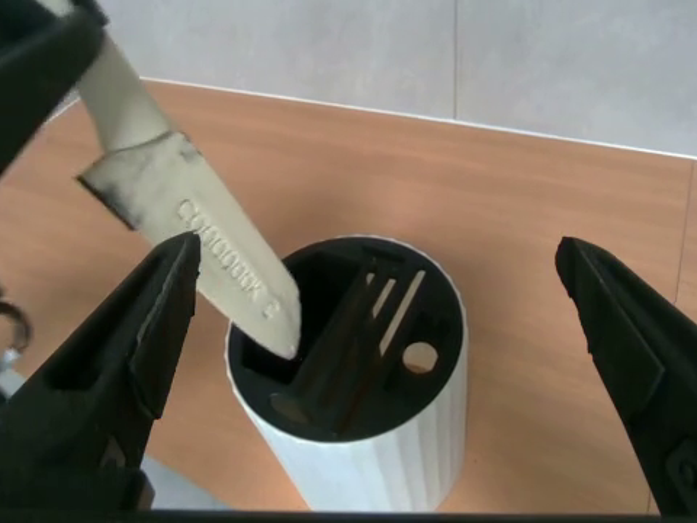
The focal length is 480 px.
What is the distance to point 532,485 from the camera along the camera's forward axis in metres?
0.39

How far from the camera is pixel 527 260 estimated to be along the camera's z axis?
0.55 meters

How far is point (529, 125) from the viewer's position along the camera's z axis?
27.24 inches

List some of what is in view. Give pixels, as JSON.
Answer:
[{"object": "cream knife", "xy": [233, 263]}]

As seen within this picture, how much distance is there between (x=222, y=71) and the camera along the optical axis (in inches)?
35.95

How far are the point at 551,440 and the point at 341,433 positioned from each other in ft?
0.83

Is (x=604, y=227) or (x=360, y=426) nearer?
(x=360, y=426)

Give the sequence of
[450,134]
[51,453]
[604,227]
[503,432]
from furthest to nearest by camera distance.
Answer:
[450,134], [604,227], [503,432], [51,453]

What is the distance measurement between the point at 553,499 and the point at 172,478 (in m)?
0.34

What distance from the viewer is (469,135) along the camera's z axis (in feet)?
2.40

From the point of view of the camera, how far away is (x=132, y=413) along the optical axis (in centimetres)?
8.5

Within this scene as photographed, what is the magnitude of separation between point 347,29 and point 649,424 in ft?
2.43

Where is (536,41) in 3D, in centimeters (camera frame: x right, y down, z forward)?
(24.1, -28.2, 60.2)

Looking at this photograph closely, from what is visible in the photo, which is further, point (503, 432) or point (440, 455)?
point (503, 432)

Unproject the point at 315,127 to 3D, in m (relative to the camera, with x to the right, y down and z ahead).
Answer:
(-0.056, -0.235, 0.825)

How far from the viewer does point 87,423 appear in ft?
0.23

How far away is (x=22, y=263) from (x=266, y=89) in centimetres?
50.8

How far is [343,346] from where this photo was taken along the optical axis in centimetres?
27.8
